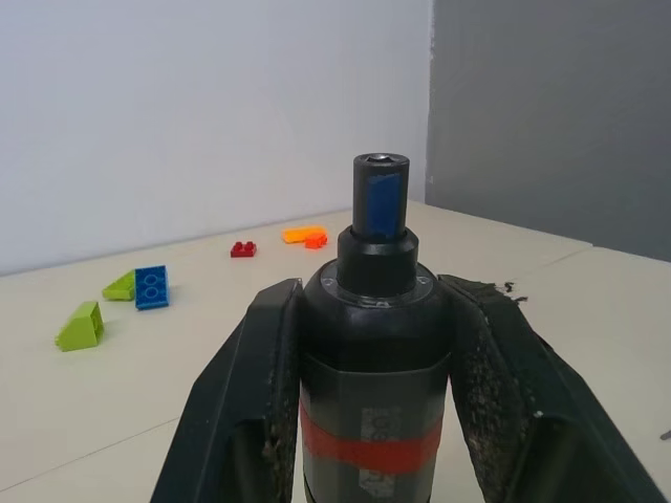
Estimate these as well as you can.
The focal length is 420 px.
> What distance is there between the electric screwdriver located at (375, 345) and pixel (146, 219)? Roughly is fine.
roughly 602 mm
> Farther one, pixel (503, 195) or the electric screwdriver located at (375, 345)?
pixel (503, 195)
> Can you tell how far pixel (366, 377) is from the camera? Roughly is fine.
roughly 79 mm
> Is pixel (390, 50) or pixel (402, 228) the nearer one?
pixel (402, 228)
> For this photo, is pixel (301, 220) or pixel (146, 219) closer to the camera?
pixel (146, 219)
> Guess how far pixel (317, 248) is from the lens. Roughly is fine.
roughly 599 mm
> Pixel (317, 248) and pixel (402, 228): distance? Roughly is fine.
roughly 518 mm
